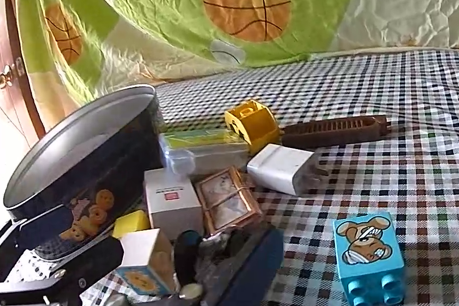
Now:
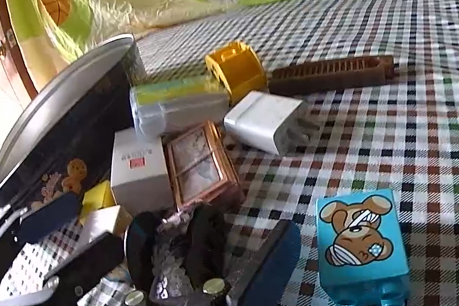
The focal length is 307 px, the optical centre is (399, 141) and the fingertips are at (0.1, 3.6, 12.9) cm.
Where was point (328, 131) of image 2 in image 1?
[334, 177]
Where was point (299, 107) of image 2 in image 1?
[311, 157]
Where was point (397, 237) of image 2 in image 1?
[395, 244]
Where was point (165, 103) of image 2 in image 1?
[193, 149]
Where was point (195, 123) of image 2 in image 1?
[220, 168]
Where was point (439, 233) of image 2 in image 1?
[427, 249]
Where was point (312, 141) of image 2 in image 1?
[322, 185]
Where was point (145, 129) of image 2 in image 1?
[177, 170]
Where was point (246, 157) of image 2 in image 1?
[267, 197]
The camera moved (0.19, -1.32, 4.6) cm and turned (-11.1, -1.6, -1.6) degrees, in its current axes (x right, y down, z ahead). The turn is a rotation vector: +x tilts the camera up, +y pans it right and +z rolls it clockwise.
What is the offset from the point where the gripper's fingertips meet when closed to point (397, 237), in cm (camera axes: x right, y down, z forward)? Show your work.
Match in image 1: (395, 244)
Lens distortion: small
With the camera's turn undone = (395, 244) rotated by (11.1, 1.6, 1.6) degrees = (402, 181)
Shift in y = 181 − 237 = -56 px
Pixels from centre = 181 − 141 = 40 px
Depth = (focal length × move down − pixels from centre × move ahead) / shift = (307 × (-1.32) − 40 × 4.6) / (-56) = (-405.24 − 184) / (-56) = -589.24 / (-56) = 10.5 cm
Right of the camera = (x − centre x) × depth / focal length = (397 − 399) × 10.5 / 307 = -0.1 cm
Down from the camera = (y − centre y) × depth / focal length = (237 − 141) × 10.5 / 307 = 3.3 cm
Offset = (right, down, depth) − fingertips = (-0.1, 3.3, 10.5) − (0.1, 3.6, 12.9) = (-0.2, -0.3, -2.4) cm
Between the fingers? yes
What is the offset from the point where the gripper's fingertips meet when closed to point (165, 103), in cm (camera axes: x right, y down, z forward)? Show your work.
Match in image 1: (193, 149)
Lens distortion: too large to triangulate
Estimated depth ≈ 16.6 cm
Right of the camera ≈ -16.3 cm
Down from the camera ≈ -2.6 cm
Offset = (right, down, depth) − fingertips = (-16.3, -2.6, 16.6) − (0.1, 3.6, 12.9) = (-16.4, -6.2, 3.7) cm
Between the fingers? no
